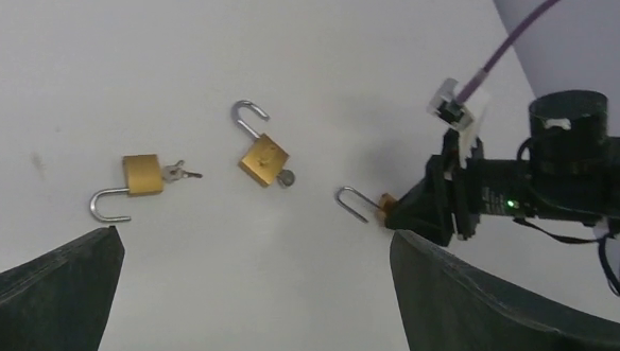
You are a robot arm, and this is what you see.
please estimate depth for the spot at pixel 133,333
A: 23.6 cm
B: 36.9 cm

B: 36.9 cm

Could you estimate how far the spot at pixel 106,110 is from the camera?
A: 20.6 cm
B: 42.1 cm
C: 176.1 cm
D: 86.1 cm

B: 42.1 cm

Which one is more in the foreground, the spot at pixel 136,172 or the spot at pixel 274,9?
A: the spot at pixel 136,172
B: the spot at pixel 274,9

A: the spot at pixel 136,172

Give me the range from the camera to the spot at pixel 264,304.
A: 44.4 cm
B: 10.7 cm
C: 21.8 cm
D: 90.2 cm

A: 44.4 cm

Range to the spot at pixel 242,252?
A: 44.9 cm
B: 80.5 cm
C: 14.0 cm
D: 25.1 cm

A: 44.9 cm

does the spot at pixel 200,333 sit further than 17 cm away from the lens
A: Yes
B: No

A: Yes

